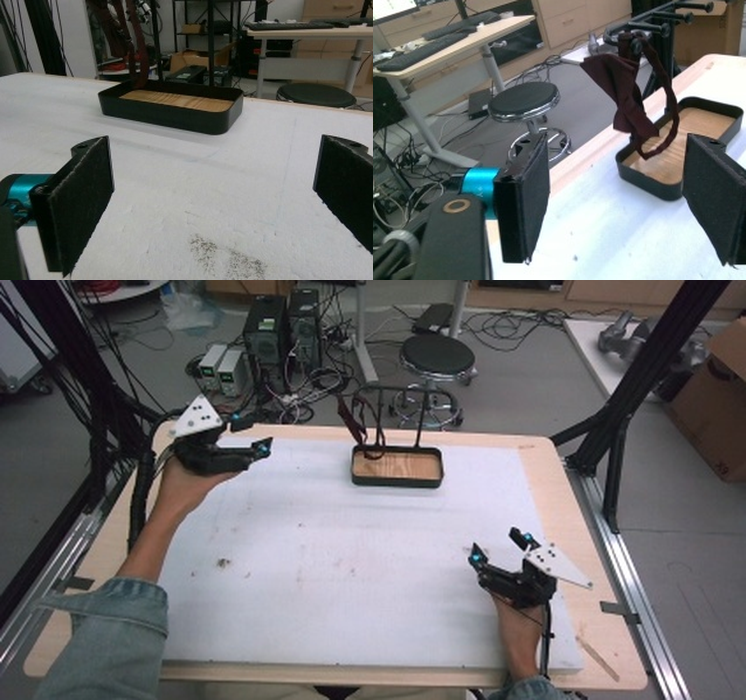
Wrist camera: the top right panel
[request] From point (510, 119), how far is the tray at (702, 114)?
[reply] Going straight from point (510, 119) to the tray at (702, 114) covers 82.8 centimetres.
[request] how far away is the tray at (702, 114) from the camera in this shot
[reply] The tray at (702, 114) is at a depth of 42.9 centimetres.
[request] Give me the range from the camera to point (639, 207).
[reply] From the viewpoint of this photo, point (639, 207) is 32.9 centimetres away.
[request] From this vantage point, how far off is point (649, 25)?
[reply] Seen from the camera, point (649, 25) lies at a depth of 28.1 centimetres.
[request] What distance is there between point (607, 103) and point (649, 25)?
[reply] From point (607, 103) to point (649, 25) it is 159.9 centimetres.
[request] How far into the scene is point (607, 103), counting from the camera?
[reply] Point (607, 103) appears at a camera distance of 185.8 centimetres.
